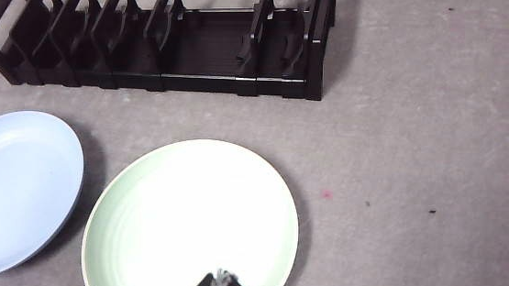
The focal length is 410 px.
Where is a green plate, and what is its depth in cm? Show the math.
Pixel: (189, 226)
Endpoints: (82, 261), (294, 206)
Apparent span = √((294 − 82)² + (261 − 206)²) = 219 px
Real span ≈ 20.4 cm
Depth = focal length × real span / apparent span = 410 × 20.4 / 219 = 38.2 cm
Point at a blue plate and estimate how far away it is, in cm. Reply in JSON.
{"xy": [0, 191], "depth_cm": 46.5}
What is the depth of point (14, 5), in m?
0.608
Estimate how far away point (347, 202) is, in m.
0.381
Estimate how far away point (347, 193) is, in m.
0.384
